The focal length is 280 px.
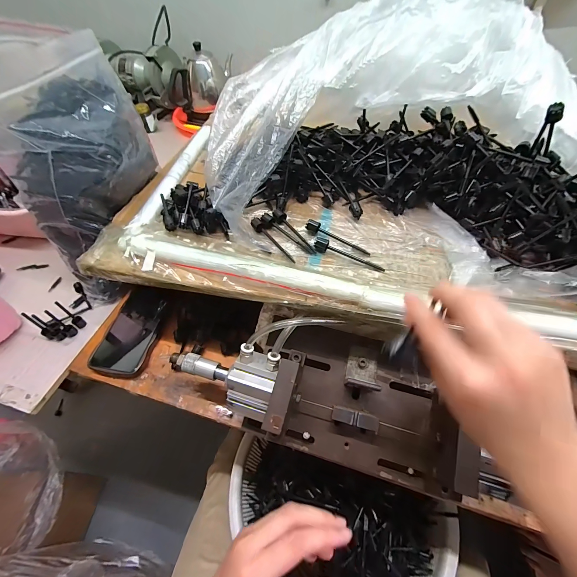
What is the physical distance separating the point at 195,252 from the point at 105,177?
176mm

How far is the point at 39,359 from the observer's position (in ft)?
1.383

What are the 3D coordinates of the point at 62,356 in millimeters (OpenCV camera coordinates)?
(-340, 102, 422)

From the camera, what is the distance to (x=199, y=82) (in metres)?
0.800

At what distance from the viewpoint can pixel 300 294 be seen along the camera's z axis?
0.303m

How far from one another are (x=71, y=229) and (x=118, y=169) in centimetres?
11.4

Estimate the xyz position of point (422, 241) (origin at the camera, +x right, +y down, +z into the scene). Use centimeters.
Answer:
(16.9, -5.9, 35.2)

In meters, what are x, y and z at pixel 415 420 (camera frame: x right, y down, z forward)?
(0.146, 0.151, 0.322)

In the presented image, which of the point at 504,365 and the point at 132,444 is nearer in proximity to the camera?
the point at 504,365

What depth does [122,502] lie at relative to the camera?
0.907 m

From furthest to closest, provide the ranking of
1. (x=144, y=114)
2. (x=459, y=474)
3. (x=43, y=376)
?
(x=144, y=114) → (x=43, y=376) → (x=459, y=474)

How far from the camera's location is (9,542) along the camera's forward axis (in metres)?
0.589

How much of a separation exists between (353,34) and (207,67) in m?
0.626

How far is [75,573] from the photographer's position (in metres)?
0.514

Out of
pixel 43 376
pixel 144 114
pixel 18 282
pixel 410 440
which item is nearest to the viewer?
pixel 410 440

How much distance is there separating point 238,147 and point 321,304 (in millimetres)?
236

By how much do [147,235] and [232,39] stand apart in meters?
0.794

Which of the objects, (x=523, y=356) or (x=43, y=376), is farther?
(x=43, y=376)

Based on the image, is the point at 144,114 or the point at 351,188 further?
the point at 144,114

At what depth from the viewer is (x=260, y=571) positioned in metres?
0.213

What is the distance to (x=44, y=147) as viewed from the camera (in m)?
0.331

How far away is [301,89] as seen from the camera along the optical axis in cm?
33.5

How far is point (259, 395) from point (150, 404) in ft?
3.137
